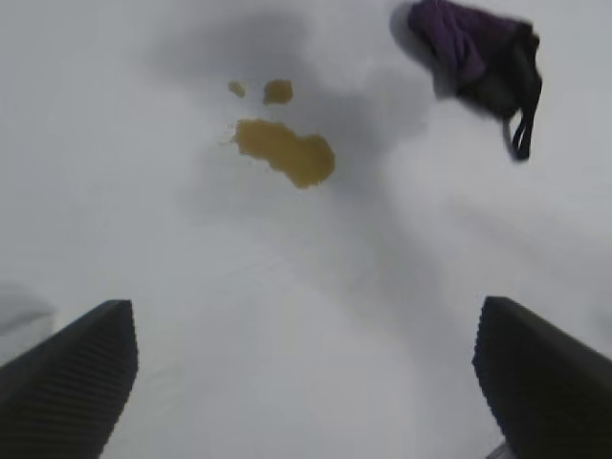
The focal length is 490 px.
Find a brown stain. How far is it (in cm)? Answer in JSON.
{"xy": [285, 152], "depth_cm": 34.7}
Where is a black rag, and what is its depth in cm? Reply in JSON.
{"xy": [483, 57], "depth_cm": 36.3}
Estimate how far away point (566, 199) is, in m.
0.421
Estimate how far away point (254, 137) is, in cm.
34.1
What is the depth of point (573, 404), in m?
0.085
